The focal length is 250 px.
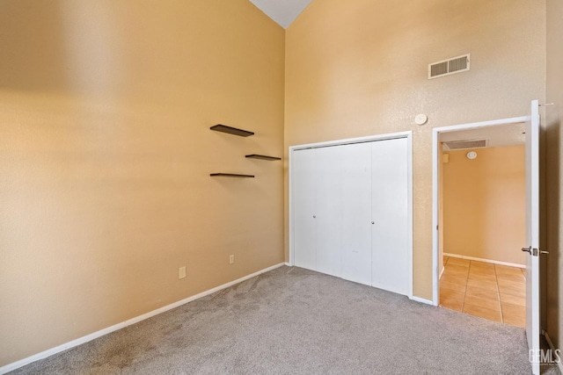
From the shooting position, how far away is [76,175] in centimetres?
221

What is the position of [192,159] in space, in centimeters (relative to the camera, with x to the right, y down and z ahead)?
(-108, -34, 300)

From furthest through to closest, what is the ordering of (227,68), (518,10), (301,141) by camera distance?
(301,141)
(227,68)
(518,10)

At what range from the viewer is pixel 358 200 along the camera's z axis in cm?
355

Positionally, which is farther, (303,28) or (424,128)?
(303,28)

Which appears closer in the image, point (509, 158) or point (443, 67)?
point (443, 67)

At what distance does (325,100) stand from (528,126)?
2.41 meters

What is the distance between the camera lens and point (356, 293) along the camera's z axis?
3.20m

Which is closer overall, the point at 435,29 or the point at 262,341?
the point at 262,341

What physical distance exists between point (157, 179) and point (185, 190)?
34cm

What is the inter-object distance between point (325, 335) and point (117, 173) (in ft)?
8.33

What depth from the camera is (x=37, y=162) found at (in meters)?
2.02

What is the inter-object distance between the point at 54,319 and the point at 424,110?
167 inches

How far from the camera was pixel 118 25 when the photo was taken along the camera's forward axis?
2.42 m

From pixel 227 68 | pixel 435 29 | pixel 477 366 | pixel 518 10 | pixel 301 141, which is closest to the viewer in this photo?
pixel 477 366

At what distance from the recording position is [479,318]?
262cm

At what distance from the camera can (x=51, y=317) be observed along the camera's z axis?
209 centimetres

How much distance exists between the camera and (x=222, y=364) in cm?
195

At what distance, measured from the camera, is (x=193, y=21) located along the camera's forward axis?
301 centimetres

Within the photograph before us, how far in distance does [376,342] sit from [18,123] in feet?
11.4

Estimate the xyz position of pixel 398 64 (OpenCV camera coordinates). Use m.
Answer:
(1.49, -1.56, 3.14)

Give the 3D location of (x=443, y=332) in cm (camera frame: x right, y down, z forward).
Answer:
(154, 138, 236)

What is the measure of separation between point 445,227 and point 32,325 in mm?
6258
